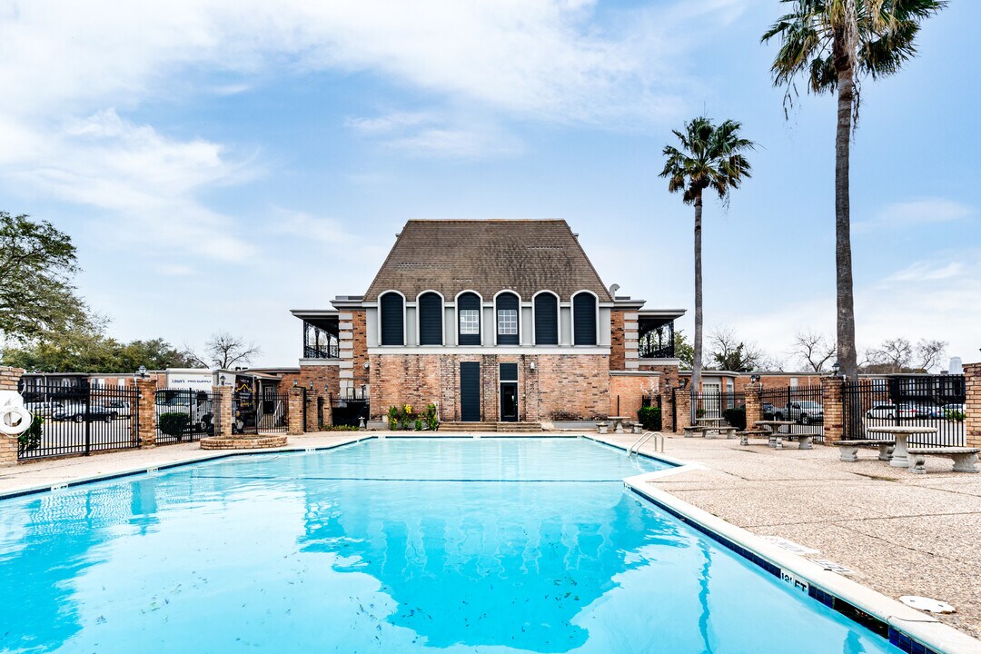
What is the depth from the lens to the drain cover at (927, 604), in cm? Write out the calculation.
Edges: (898, 598), (955, 611)
True size parallel to the image plane ≈ 40.7 cm
Apparent size = √((955 − 898)² + (611 − 598)²) = 58 px
Focal length ≈ 530 px
Depth = focal length × true size ÷ apparent size = 530 × 40.7 ÷ 58 = 371.9 cm
